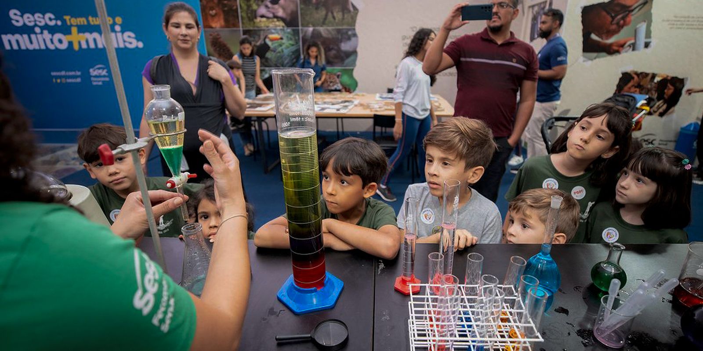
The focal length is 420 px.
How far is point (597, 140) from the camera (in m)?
1.329
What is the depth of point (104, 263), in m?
0.398
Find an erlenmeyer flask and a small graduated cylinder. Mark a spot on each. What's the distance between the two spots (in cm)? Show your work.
Erlenmeyer flask: at (195, 259), depth ≈ 75.4 cm
Small graduated cylinder: at (408, 256), depth ≈ 78.5 cm
Gap in the image plane ≈ 39.1 cm
Depth gap = 78.5 − 75.4 = 3.1 cm
Straight-line distance = √(gap in the image plane² + depth gap²) = √(39.1² + 3.1²) = 39.2 cm
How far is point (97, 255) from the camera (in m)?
0.398
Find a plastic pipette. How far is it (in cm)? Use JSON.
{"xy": [635, 307], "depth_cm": 64.5}
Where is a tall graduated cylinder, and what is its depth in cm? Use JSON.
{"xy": [301, 173], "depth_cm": 70.7}
